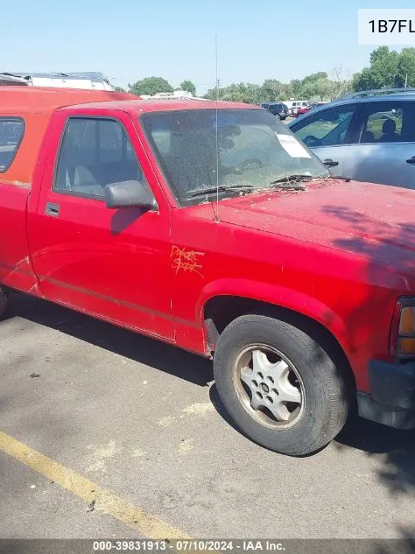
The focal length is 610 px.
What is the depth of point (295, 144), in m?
4.625
